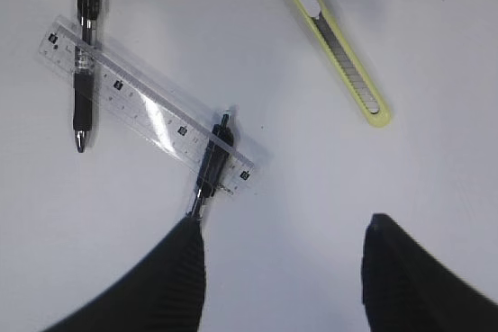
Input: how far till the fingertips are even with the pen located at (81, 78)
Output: ~180 millimeters.
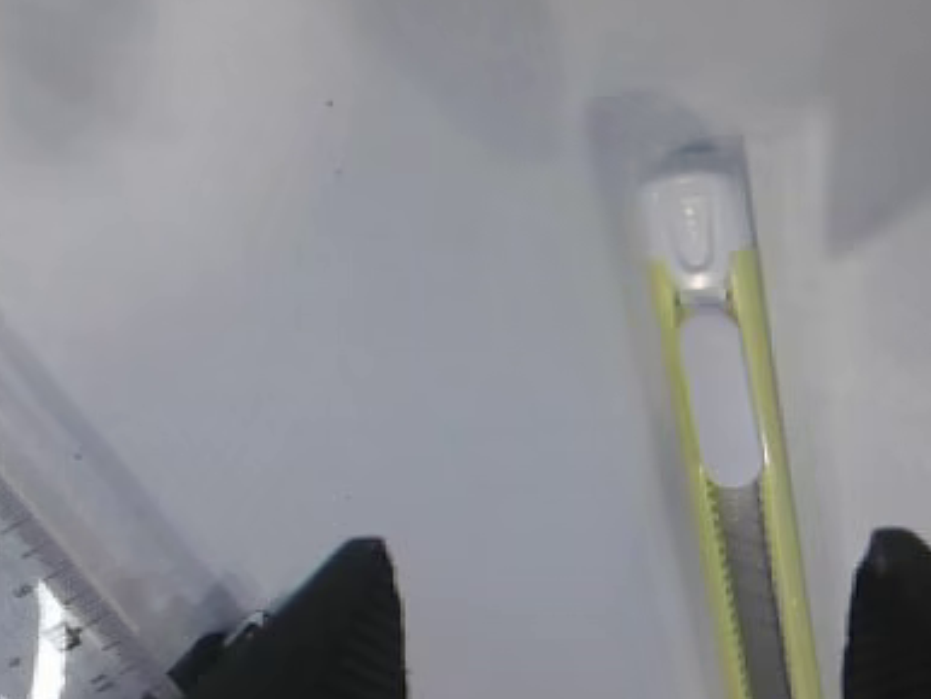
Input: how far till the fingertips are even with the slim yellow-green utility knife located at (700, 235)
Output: ~50 millimeters.
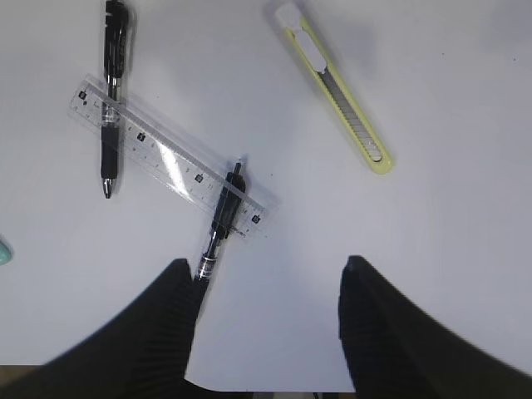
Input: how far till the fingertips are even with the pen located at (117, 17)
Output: ~199 millimeters.
